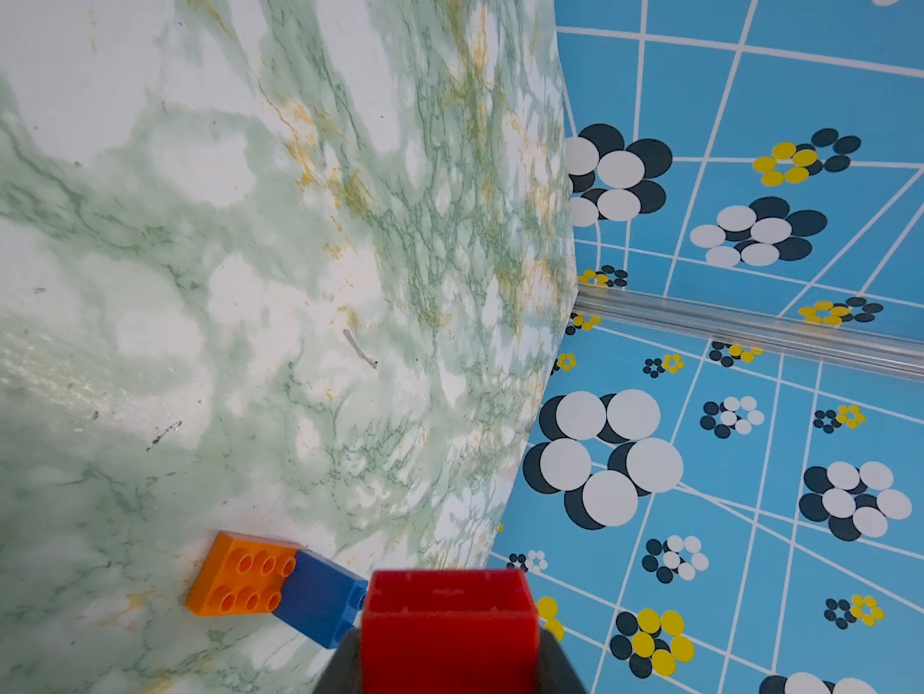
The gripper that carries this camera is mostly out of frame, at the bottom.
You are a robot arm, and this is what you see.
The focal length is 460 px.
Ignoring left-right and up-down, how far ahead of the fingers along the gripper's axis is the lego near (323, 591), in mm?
About 107 mm, forward only.
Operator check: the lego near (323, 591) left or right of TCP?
Left, I think.
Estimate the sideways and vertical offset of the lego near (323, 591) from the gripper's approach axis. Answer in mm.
Move the gripper 59 mm left and 105 mm down.
